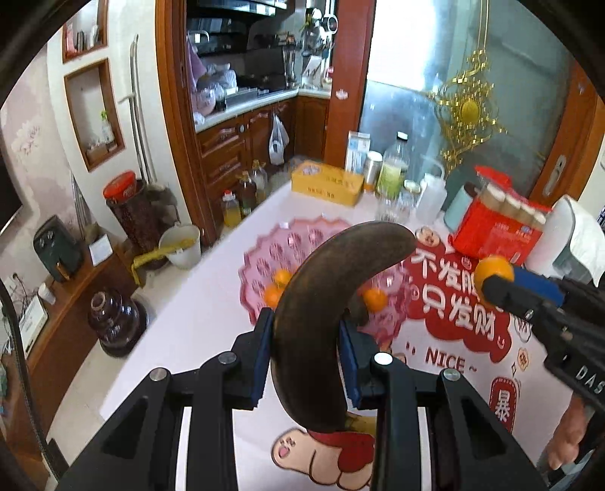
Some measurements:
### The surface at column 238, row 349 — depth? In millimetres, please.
It's about 94 mm away.

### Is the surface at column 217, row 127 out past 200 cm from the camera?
No

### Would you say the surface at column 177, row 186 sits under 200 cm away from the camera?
Yes

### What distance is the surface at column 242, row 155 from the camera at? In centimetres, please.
Depth: 149.2 cm.

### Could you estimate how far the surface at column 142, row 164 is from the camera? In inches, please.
Roughly 39.7 in.

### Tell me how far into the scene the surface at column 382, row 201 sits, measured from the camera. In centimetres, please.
Around 52.1 cm.

